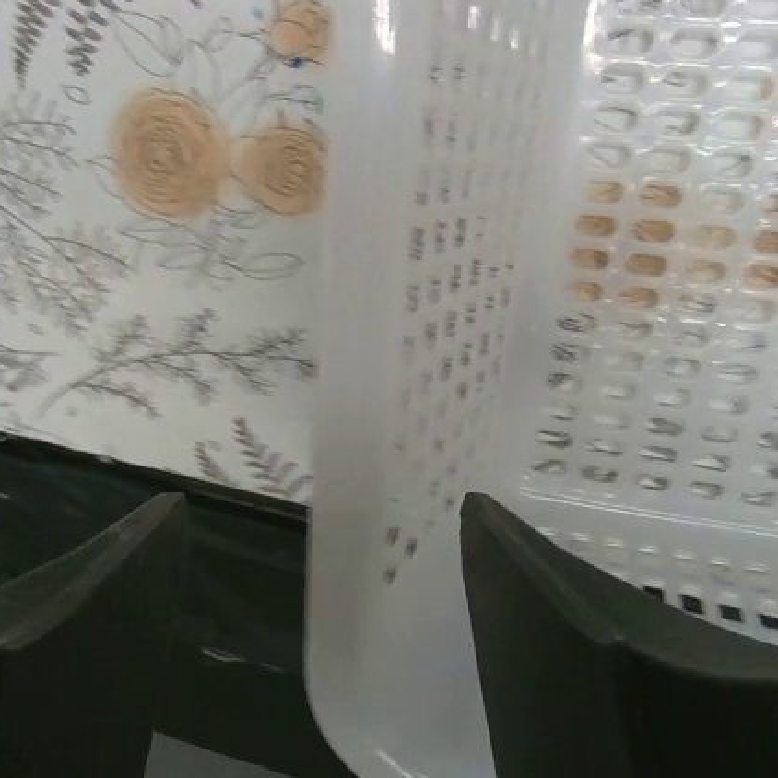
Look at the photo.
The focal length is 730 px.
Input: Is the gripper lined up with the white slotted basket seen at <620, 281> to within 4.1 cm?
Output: no
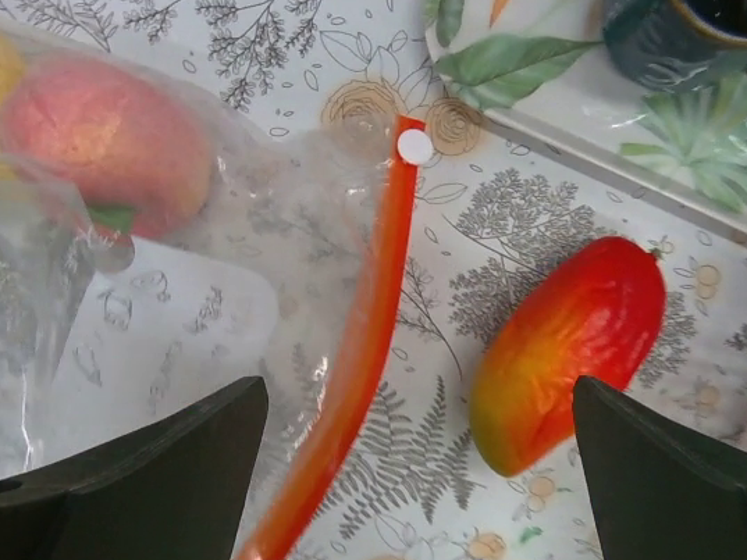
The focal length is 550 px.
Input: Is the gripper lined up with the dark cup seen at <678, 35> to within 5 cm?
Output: no
